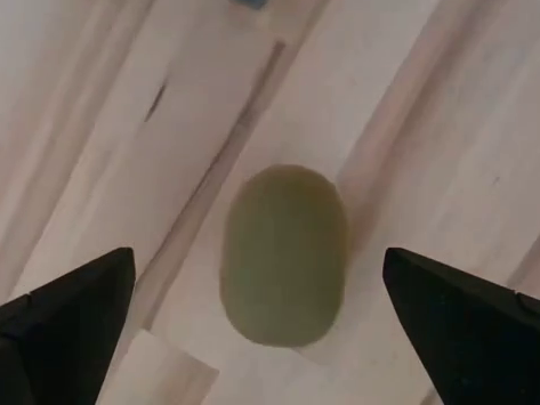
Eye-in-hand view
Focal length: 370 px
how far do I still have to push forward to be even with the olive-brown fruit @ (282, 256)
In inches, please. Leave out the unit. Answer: 0.7
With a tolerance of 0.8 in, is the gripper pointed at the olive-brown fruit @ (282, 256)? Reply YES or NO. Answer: YES
